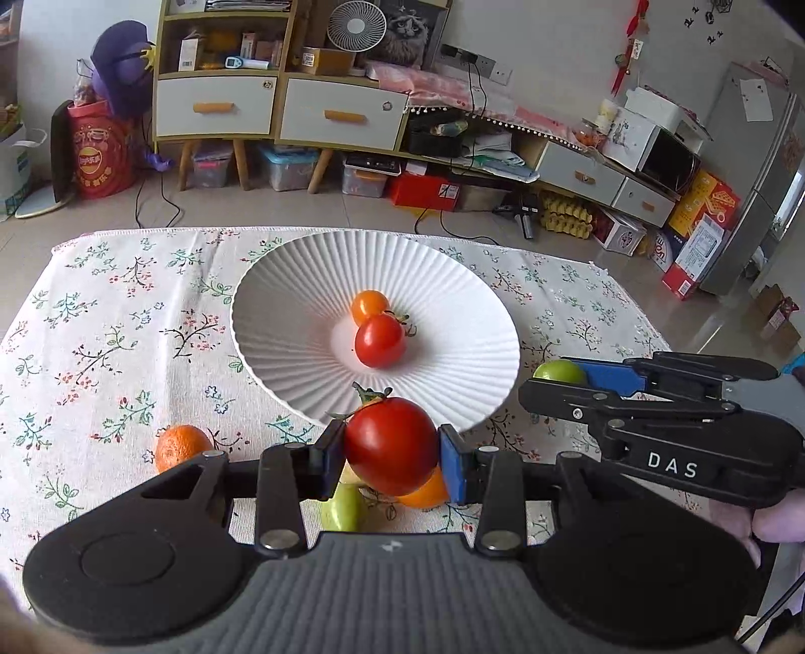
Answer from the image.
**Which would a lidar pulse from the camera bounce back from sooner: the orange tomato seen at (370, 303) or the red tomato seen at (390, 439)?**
the red tomato

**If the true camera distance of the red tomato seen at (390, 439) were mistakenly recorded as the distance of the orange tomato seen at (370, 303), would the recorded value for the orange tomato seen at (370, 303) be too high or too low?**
too low

